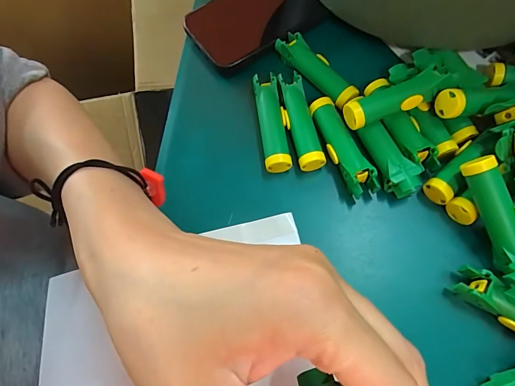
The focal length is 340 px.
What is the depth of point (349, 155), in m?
0.248
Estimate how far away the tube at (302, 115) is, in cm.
26.8
